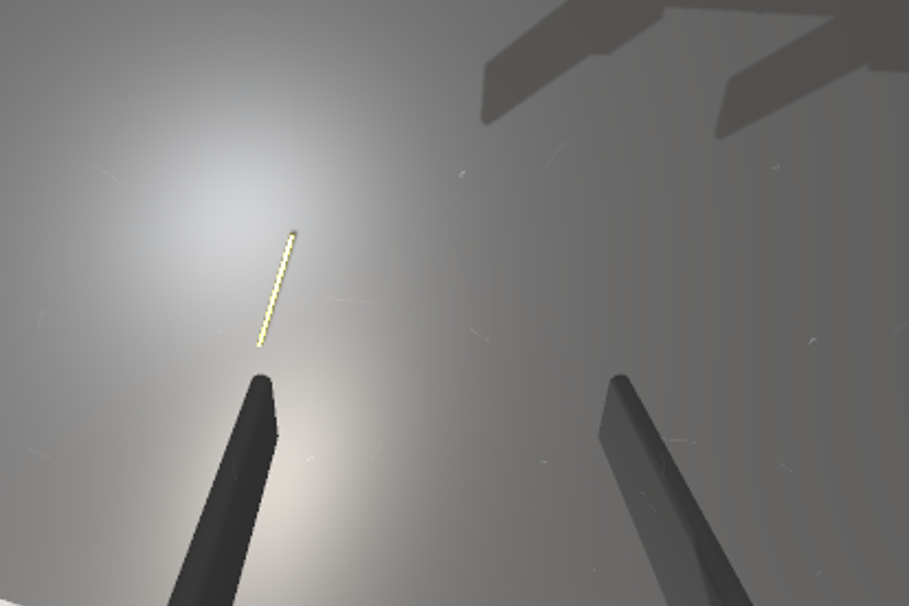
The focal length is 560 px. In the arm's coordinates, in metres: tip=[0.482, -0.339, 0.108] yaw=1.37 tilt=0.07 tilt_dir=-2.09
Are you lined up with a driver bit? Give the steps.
Driver bit: at (275, 288)
Spot straight below the gripper: (443, 222)
Offset right in the image ≈ -0.080 m
Offset up in the image ≈ -0.037 m
Image right, in the arm's axes = (cos(yaw), sin(yaw)) = (cos(1.37), sin(1.37)) = (0.199, 0.980)
Image up, in the arm's axes = (-sin(yaw), cos(yaw)) = (-0.980, 0.199)
Move = offset right * image right + offset up * image up = -0.080 * (0.199, 0.980) + (-0.037) * (-0.980, 0.199) = (0.020, -0.086) m
Goal = tip + move = (0.482, -0.339) + (0.020, -0.086) = (0.502, -0.425) m
Distance to move = sqrt(0.020^2 + (-0.086)^2) = 0.088 m
Lined up (within 0.02 m)? 0.088 >= 0.02, so no
